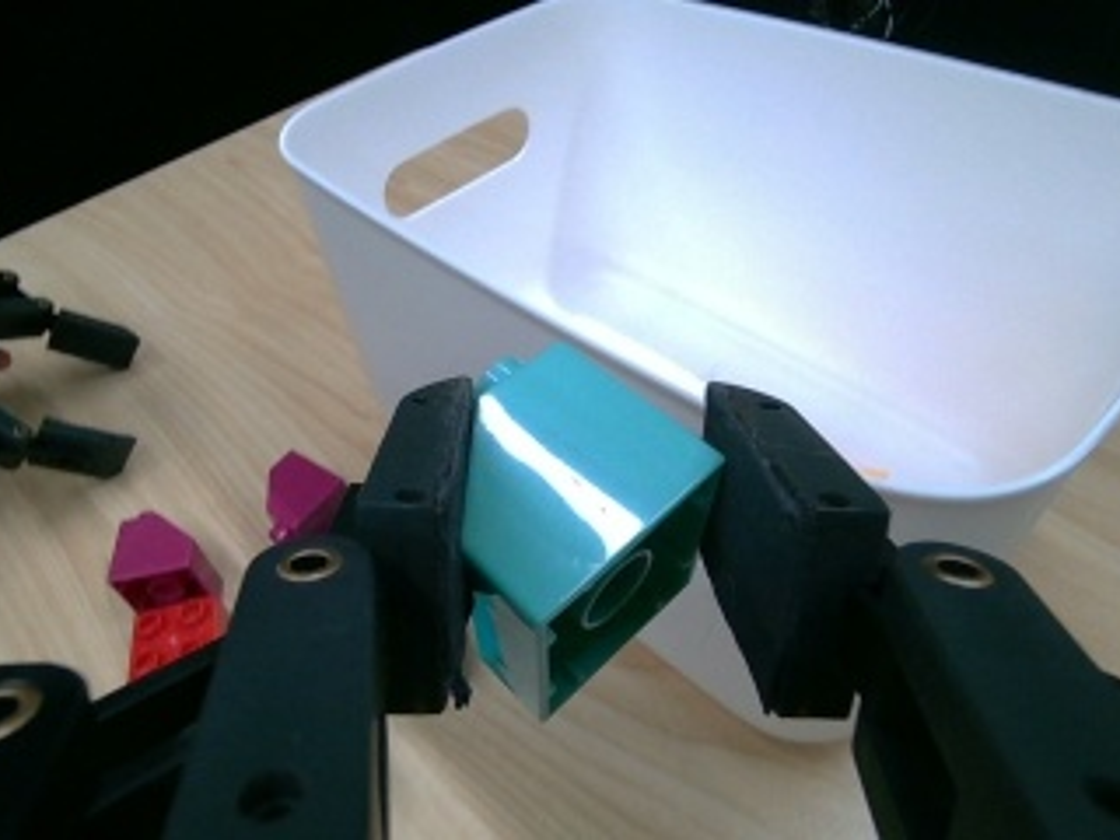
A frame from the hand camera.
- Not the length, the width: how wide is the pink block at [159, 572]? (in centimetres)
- The pink block at [159, 572] measures 3.4 cm across.
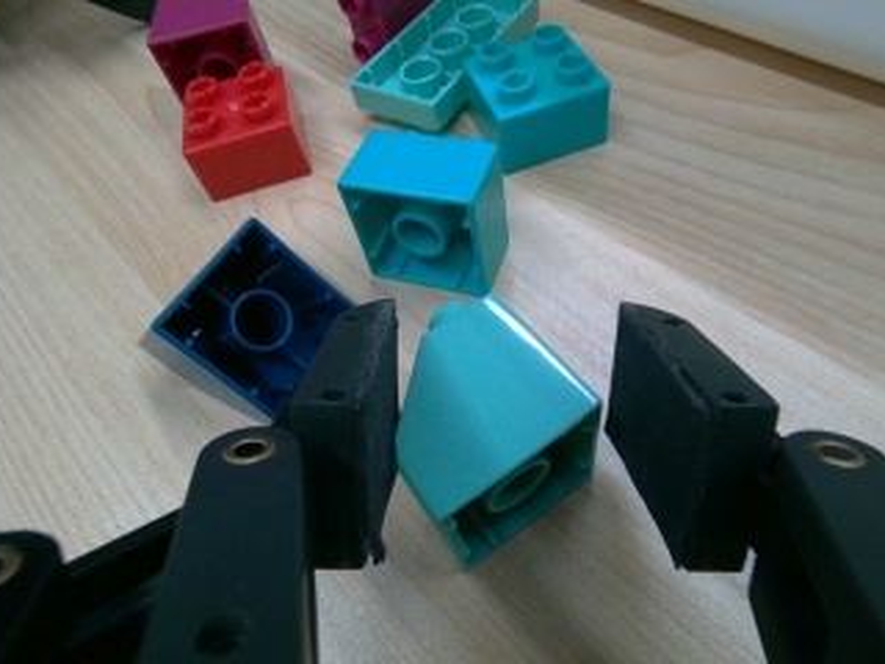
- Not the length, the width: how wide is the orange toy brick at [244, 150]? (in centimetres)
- The orange toy brick at [244, 150] measures 3.2 cm across.
